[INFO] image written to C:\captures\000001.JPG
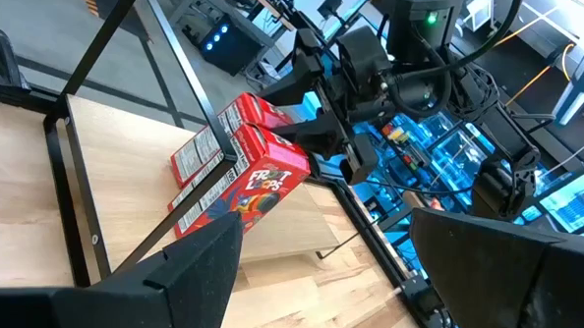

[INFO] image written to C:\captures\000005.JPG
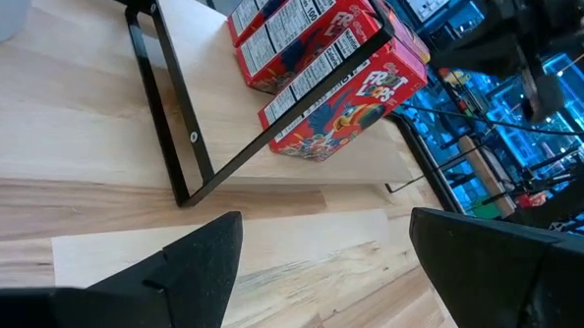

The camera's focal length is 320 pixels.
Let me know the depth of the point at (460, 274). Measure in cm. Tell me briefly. About 7.8 cm from the camera.
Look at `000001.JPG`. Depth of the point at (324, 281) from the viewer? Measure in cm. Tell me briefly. It's about 50.4 cm away.
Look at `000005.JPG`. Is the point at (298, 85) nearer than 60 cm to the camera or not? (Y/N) Y
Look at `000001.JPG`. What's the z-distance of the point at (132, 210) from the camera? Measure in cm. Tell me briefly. About 26.7 cm from the camera.
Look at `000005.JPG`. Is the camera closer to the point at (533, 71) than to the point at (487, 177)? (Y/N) Y
